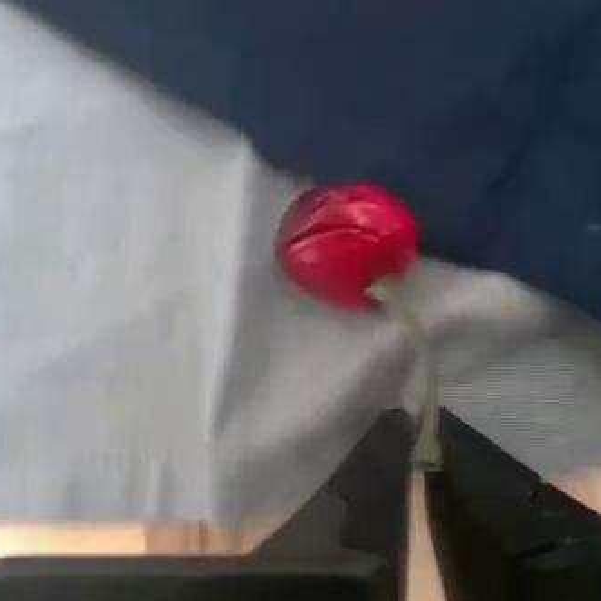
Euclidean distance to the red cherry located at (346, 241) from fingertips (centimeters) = 4
